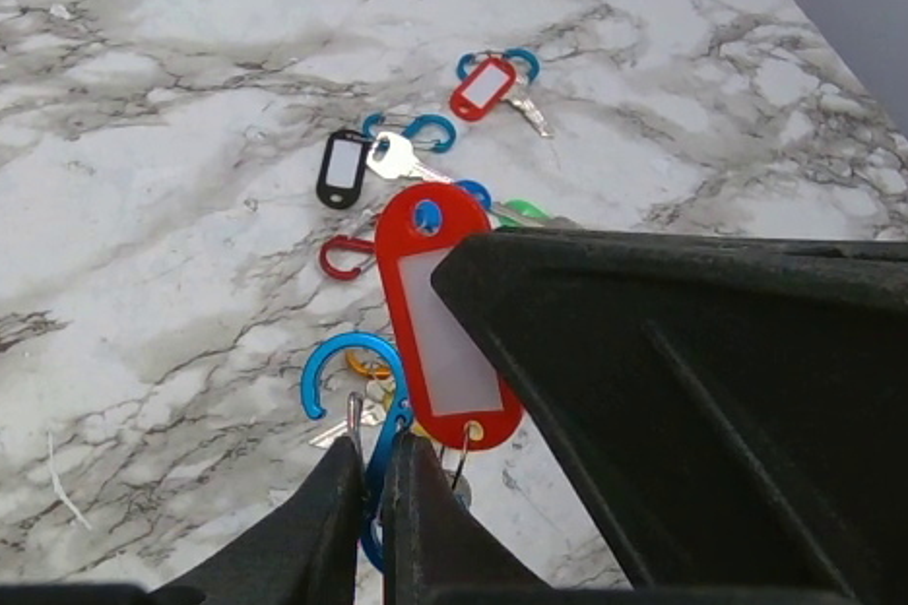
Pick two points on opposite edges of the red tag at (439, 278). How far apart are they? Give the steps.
Physical span ≈ 4.9 cm
Edges: (423, 183), (469, 448)
Span in pixels = √((469 − 423)² + (448 − 183)²) = 269 px
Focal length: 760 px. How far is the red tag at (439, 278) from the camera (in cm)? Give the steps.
Distance from the camera = focal length × physical span / span in pixels = 760 × 4.9 / 269 = 13.8 cm
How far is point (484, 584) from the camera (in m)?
0.075
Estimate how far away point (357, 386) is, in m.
0.337
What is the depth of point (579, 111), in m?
0.455
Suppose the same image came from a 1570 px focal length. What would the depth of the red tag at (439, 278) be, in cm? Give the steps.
Distance from the camera = focal length × physical span / span in pixels = 1570 × 4.9 / 269 = 28.6 cm
